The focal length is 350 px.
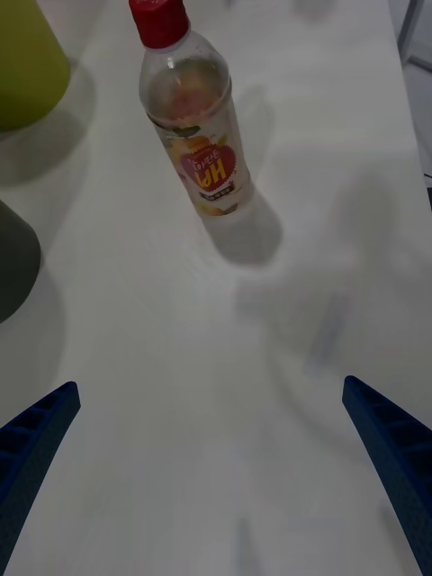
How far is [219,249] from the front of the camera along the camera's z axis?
373 mm

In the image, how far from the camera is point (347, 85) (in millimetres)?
400

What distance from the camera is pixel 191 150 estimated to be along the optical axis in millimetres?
277

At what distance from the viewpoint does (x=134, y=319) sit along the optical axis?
14.59 inches

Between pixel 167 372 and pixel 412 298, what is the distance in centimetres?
23.8

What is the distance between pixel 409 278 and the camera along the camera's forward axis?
1.058 feet

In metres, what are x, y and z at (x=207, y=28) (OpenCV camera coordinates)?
(-0.010, -0.355, 0.475)

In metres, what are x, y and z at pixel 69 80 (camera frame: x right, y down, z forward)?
(-0.207, -0.299, 0.500)

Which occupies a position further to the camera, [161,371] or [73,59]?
[73,59]

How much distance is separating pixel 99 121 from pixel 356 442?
47.6 centimetres

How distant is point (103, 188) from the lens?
1.413ft

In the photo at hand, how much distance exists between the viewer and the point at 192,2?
497mm

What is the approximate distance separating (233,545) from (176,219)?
1.034ft

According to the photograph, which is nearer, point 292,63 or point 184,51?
point 184,51

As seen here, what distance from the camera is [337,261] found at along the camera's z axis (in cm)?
34.2

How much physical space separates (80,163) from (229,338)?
0.986 feet

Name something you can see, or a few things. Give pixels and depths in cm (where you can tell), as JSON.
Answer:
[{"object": "gray bin", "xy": [15, 259], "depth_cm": 38.0}, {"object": "green bin", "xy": [29, 63], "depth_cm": 43.4}, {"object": "small clear plastic bottle", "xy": [193, 128]}]

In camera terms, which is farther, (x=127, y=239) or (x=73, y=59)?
(x=73, y=59)
